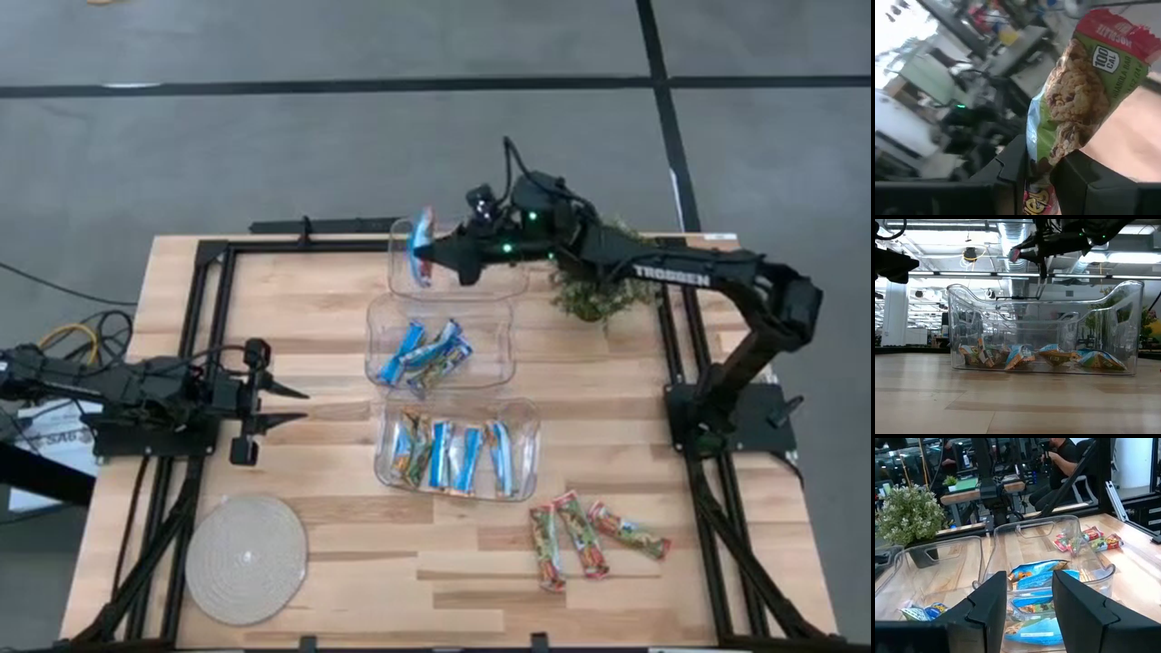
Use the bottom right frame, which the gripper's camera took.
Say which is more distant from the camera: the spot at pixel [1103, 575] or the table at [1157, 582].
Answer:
The table at [1157, 582].
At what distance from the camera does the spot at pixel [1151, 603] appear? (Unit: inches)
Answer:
13.2 in.
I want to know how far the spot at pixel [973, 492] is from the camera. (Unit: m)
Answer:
1.979 m.
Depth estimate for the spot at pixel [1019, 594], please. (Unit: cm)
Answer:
35.9 cm.
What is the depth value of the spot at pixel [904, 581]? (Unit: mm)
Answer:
434 mm.
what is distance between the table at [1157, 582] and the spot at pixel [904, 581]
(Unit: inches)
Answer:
18.6 in.
